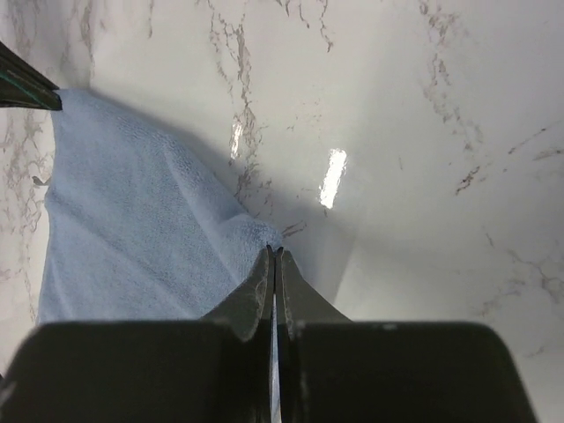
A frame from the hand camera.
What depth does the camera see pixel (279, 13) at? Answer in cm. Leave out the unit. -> 17.0
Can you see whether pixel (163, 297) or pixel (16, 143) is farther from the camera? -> pixel (16, 143)
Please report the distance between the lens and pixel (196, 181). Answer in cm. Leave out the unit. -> 19.8
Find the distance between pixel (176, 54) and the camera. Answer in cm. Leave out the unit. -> 20.9
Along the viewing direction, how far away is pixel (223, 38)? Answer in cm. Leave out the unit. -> 18.9
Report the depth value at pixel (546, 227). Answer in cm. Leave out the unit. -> 12.5
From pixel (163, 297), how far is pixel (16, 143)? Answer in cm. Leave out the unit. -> 24.2
